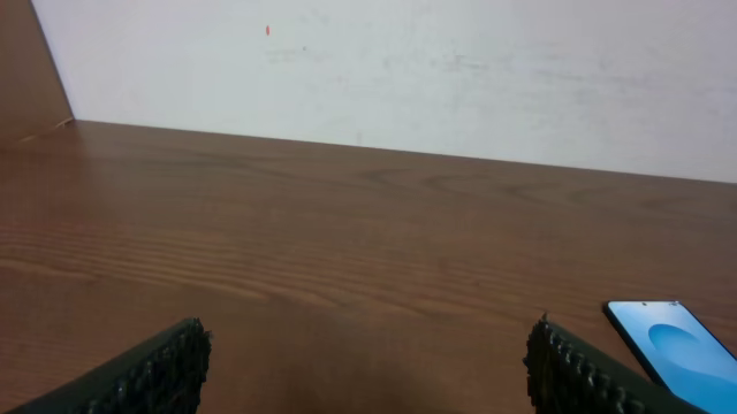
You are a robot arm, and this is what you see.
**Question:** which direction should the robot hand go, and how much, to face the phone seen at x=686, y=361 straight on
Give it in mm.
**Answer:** right 245; down 161

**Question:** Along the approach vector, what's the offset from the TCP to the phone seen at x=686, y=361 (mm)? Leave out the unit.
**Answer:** 135

